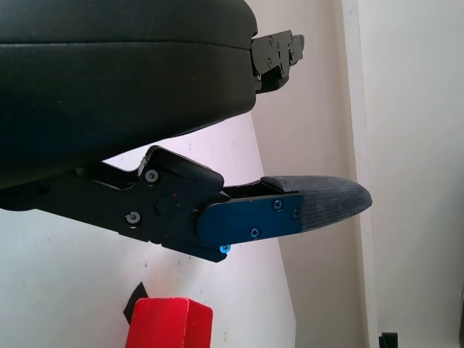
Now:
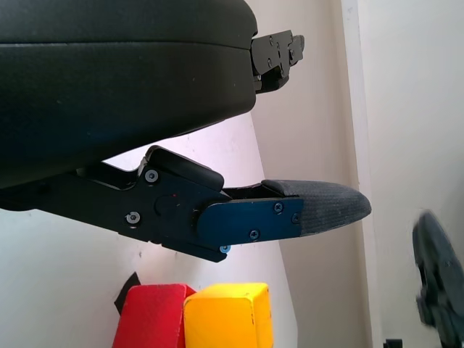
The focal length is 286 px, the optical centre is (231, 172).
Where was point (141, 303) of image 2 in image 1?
[147, 314]
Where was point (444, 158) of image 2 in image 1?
[441, 158]
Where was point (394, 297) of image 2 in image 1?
[391, 293]
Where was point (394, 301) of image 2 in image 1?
[391, 296]
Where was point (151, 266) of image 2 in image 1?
[156, 274]
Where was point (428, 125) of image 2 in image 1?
[427, 126]
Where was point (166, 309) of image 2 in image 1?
[171, 320]
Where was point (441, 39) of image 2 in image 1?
[441, 41]
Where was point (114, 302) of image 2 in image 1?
[123, 312]
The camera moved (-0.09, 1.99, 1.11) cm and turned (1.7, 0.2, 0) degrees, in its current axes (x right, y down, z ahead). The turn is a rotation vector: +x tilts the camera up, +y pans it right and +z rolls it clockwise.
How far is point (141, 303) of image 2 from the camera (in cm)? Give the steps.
Same point in image 1: (147, 314)
Lens distortion: small
Without the rotation = (147, 314) rotated by (-1.7, -0.2, 0) degrees = (145, 325)
Parallax in y = 325 - 303 = 22 px
Pixels from centre = 325 - 172 = 153 px
Depth = (focal length * move down - pixels from centre * move ahead) / parallax = (286 * 1.99 - 153 * 1.11) / 22 = (569.14 - 169.83) / 22 = 399.31 / 22 = 18.2 cm
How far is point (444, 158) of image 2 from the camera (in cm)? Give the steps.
Same point in image 1: (441, 158)
Lens distortion: small
Without the rotation = (441, 158) rotated by (-1.7, -0.2, 0) degrees = (439, 167)
Parallax in y = 167 - 158 = 9 px, too small to triangulate
Estimated depth ≈ 62.2 cm
